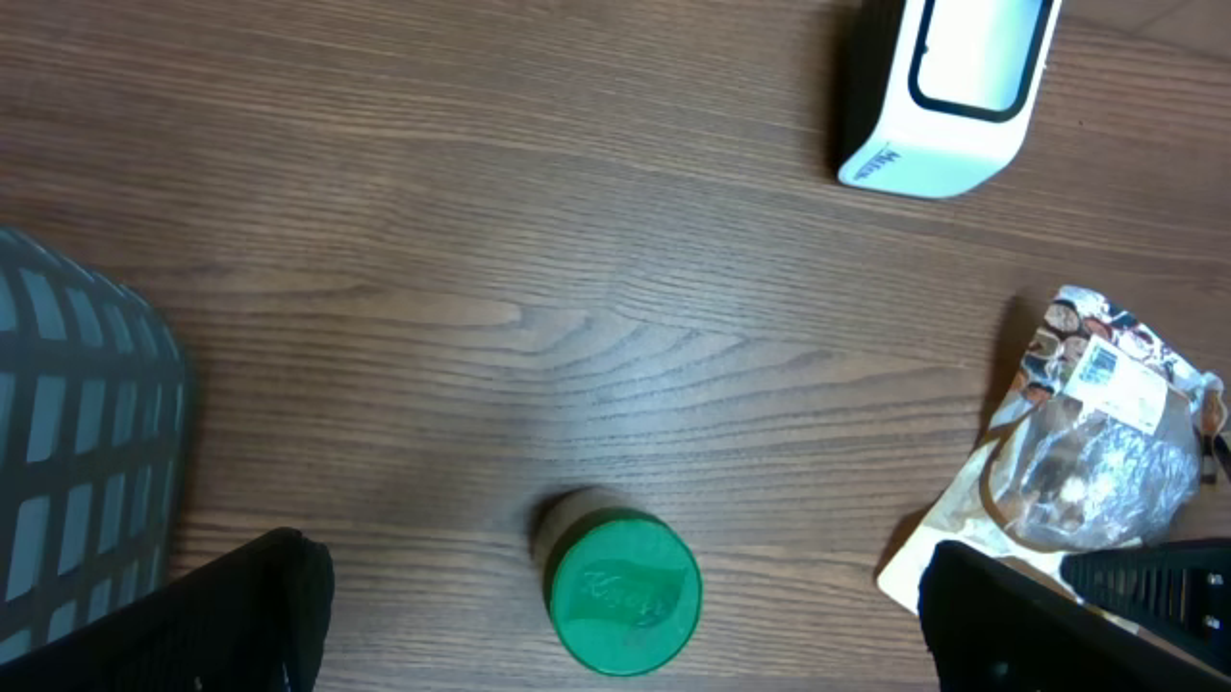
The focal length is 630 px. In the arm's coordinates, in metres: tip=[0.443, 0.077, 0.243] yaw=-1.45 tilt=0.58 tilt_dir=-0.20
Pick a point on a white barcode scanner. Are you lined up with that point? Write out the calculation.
White barcode scanner: at (947, 54)
Going straight down, the gripper lands at: (520, 452)
Error right in the image: about 0.211 m
Error up in the image: about 0.211 m
Image right, in the arm's axes = (cos(yaw), sin(yaw)) = (cos(-1.45), sin(-1.45)) = (0.121, -0.993)
Image up, in the arm's axes = (-sin(yaw), cos(yaw)) = (0.993, 0.121)
Move = error right * image right + error up * image up = 0.211 * (0.121, -0.993) + 0.211 * (0.993, 0.121) = (0.235, -0.184) m
New position = tip + move = (0.443, 0.077) + (0.235, -0.184) = (0.678, -0.107) m
Length of the move = sqrt(0.235^2 + (-0.184)^2) = 0.298 m
Lined up (within 0.02 m)? 0.298 >= 0.02, so no
